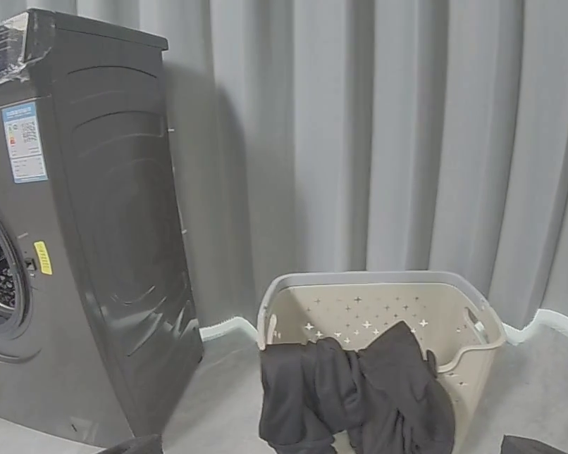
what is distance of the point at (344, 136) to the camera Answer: 876 millimeters
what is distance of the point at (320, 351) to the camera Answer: 463 millimeters
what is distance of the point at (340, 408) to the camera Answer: 441 millimeters
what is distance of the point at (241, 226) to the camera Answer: 1023 millimeters
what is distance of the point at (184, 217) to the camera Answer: 994 millimeters
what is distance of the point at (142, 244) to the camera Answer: 714 millimeters
